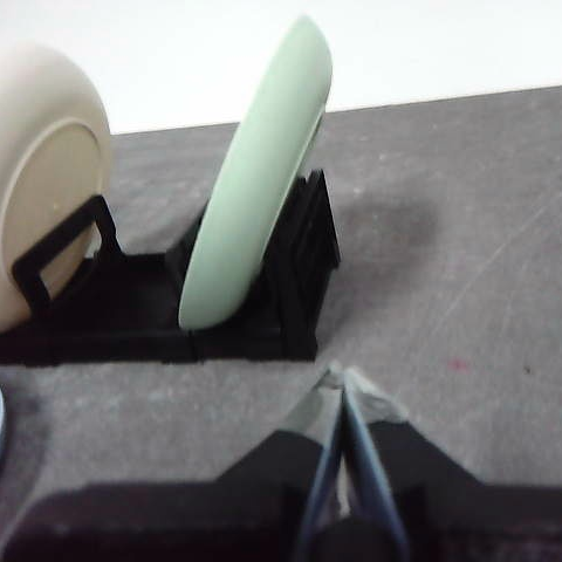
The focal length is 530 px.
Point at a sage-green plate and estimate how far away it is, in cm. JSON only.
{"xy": [259, 180], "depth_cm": 23.6}
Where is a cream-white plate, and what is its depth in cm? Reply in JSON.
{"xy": [31, 164], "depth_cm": 30.5}
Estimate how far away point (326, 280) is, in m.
0.384
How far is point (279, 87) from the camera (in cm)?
24.2
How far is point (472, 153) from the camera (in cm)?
54.6
